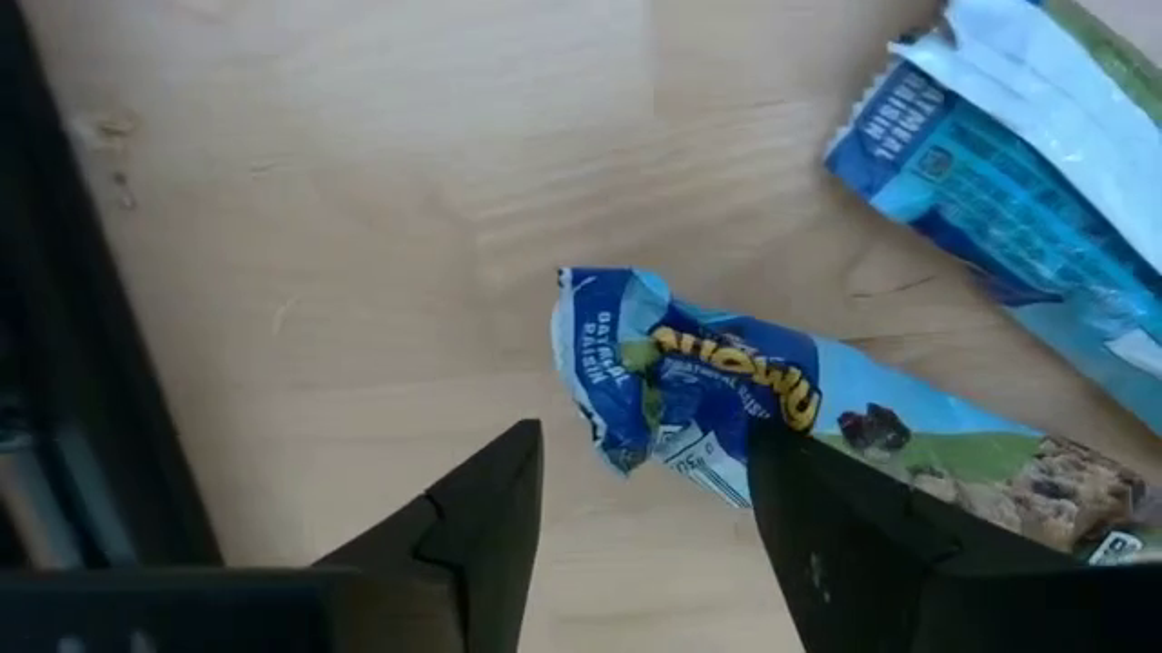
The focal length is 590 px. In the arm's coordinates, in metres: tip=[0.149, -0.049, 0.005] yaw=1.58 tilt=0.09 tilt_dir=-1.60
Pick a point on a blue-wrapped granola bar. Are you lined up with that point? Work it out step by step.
Blue-wrapped granola bar: at (699, 392)
Going straight down, the gripper lands at: (640, 435)
Gap right in the picture ≈ 0.009 m
Gap up in the picture ≈ 0.012 m
Picture right, in the arm's axes = (cos(yaw), sin(yaw)) = (cos(1.58), sin(1.58)) = (-0.009, 1.000)
Picture up, in the arm's axes = (-sin(yaw), cos(yaw)) = (-1.000, -0.009)
Move = gap right × picture right + gap up × picture up = 0.009 × (-0.009, 1.000) + 0.012 × (-1.000, -0.009) = (-0.012, 0.009) m
Target = tip + move = (0.149, -0.049) + (-0.012, 0.009) = (0.137, -0.040) m
Length of the move = √((-0.012)² + 0.009²) = 0.015 m
Lined up (within 0.02 m)? 0.015 < 0.02, so yes
